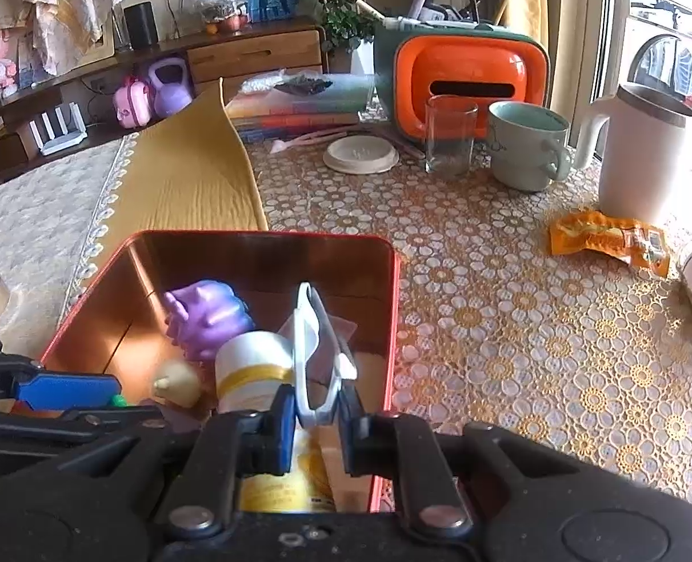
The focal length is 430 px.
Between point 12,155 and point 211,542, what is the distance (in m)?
2.145

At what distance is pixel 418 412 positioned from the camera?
0.238m

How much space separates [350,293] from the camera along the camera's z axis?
0.283 meters

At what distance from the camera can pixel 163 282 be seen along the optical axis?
0.975ft

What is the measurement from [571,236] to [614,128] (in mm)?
123

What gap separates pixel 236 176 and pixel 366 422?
402mm

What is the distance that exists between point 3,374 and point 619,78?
1878 mm

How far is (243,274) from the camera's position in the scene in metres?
0.286

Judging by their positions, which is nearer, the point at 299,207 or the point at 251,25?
the point at 299,207

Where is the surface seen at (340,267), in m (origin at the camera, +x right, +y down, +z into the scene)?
(-0.003, -0.009, 0.272)

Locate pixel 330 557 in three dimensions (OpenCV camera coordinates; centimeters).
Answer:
(-0.2, 3.7, 4.8)

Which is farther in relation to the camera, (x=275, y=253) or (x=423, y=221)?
(x=423, y=221)

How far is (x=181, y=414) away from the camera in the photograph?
0.214 m

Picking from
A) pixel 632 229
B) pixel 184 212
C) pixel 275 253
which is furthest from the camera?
pixel 184 212

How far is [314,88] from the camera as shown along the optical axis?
51.2cm

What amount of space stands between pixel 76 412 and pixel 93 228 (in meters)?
0.337

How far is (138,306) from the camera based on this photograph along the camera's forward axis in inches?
11.12

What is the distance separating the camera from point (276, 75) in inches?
22.34

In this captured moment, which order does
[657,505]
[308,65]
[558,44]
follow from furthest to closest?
1. [308,65]
2. [558,44]
3. [657,505]

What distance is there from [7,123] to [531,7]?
7.430 feet

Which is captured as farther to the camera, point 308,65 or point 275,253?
point 308,65

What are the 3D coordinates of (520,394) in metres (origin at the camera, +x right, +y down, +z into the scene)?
(0.109, 0.069, 0.241)

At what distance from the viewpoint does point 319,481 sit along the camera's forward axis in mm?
159
